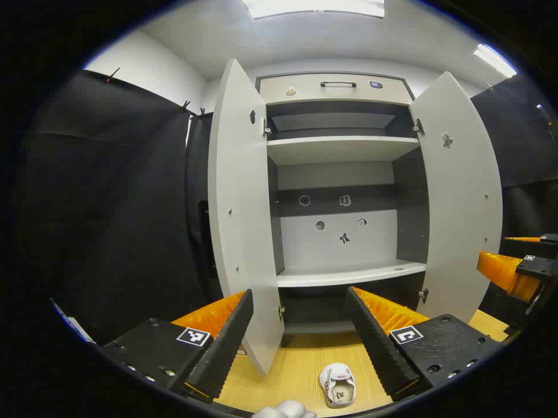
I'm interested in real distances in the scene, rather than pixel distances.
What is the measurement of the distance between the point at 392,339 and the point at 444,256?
447 mm

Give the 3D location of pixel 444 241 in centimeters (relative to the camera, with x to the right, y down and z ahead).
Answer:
(41.4, 9.5, 32.2)

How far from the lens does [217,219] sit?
228 millimetres

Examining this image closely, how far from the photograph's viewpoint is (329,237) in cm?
70.9

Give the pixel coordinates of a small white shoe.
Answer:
(339,384)

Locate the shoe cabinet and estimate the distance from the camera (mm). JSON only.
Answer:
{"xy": [340, 150], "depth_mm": 556}

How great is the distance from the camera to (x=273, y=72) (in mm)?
1239

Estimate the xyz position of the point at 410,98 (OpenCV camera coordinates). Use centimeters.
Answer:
(41.7, -42.7, 39.3)

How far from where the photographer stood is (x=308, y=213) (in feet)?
2.375

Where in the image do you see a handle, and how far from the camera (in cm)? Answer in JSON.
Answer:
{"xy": [339, 85], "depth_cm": 42.8}

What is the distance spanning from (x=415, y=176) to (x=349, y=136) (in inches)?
10.88

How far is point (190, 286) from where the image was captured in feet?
2.887

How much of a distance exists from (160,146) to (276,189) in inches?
27.36

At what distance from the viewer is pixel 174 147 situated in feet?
2.851

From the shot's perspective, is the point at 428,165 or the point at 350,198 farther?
the point at 350,198

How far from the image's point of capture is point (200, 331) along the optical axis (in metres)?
0.073

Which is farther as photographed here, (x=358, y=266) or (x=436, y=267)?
(x=358, y=266)

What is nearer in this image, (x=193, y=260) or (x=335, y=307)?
(x=335, y=307)

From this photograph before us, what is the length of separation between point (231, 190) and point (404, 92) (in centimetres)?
64.4

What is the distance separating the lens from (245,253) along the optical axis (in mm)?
300
